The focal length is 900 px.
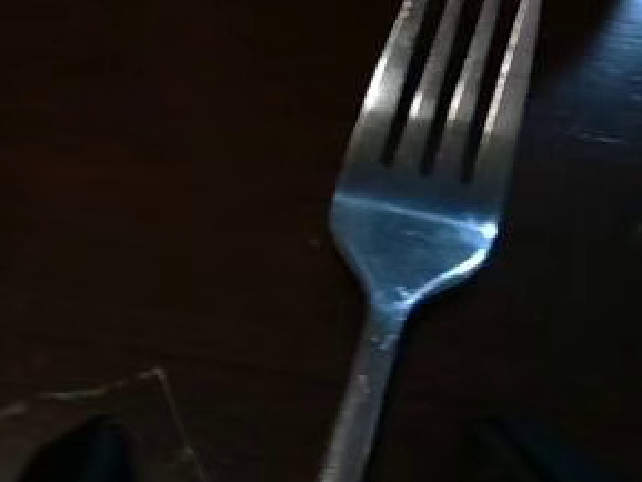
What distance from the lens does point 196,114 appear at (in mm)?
128

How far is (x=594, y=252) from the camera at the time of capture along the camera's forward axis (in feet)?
0.404

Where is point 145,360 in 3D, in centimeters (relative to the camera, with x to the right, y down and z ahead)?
(-2.2, 1.5, 10.9)

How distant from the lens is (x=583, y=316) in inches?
4.66

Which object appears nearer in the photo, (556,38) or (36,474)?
(36,474)

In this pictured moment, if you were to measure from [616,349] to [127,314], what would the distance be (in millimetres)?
61

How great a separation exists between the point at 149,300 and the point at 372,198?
31 millimetres

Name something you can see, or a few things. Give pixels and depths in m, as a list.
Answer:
- silver fork [416, 238]: 0.117 m

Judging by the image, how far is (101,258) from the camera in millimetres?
115

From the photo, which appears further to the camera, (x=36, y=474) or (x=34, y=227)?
(x=34, y=227)

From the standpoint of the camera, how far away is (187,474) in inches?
4.00

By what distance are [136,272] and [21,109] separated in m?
0.031

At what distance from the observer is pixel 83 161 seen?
0.398ft

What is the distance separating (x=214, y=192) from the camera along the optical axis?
0.399 ft

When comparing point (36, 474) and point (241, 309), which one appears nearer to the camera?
point (36, 474)

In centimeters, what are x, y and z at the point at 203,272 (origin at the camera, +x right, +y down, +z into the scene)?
(-1.5, 0.4, 11.6)

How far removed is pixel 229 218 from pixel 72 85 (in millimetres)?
31

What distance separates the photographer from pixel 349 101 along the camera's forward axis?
4.93 inches
